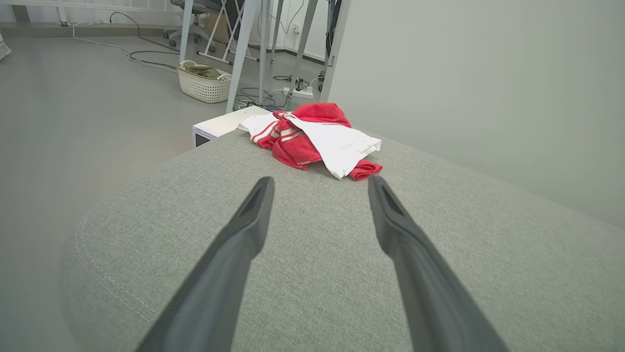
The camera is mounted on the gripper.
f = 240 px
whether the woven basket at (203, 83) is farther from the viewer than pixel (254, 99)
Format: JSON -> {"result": false}
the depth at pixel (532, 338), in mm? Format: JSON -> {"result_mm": 206}
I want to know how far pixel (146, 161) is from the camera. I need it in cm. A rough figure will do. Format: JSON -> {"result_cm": 91}
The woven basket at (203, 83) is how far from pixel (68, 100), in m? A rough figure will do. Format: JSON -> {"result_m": 0.70}
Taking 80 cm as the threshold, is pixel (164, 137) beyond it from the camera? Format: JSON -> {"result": true}
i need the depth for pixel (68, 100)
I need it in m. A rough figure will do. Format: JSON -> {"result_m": 1.19}
